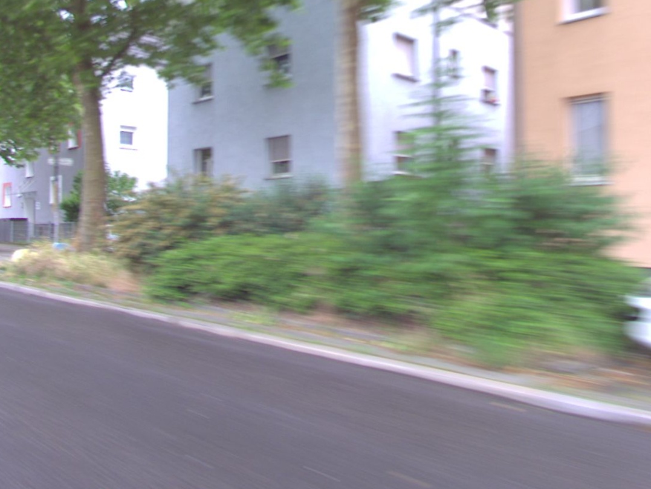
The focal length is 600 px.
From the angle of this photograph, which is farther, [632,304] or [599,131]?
[599,131]

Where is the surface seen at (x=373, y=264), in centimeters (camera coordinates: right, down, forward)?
(51, 19, 634)

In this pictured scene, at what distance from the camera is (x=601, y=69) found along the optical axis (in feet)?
34.3

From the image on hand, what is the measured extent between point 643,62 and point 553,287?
6.43 m

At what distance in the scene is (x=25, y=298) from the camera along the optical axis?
1099cm

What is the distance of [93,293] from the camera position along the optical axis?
10542 mm

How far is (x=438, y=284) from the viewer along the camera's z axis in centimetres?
598

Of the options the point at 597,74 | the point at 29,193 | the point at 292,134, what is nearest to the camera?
the point at 597,74

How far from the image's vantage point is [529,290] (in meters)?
5.58

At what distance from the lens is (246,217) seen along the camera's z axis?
9.31 metres

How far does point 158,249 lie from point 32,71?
352 inches

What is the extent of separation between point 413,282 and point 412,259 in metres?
0.46

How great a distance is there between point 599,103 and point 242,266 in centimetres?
735

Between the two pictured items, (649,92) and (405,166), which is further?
(649,92)

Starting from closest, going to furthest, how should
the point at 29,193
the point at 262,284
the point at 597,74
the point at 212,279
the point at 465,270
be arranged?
the point at 465,270
the point at 262,284
the point at 212,279
the point at 597,74
the point at 29,193

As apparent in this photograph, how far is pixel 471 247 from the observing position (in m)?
6.17

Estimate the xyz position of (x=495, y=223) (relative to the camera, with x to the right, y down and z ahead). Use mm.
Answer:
(1719, -212, 5984)

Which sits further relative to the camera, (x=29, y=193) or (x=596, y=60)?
(x=29, y=193)

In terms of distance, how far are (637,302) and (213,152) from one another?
17.8m

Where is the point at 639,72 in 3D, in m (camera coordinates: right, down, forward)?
(5.46, -2.88, 10.01)

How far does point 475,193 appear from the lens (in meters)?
6.12

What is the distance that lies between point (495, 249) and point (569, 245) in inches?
36.6

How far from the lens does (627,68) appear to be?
33.2ft
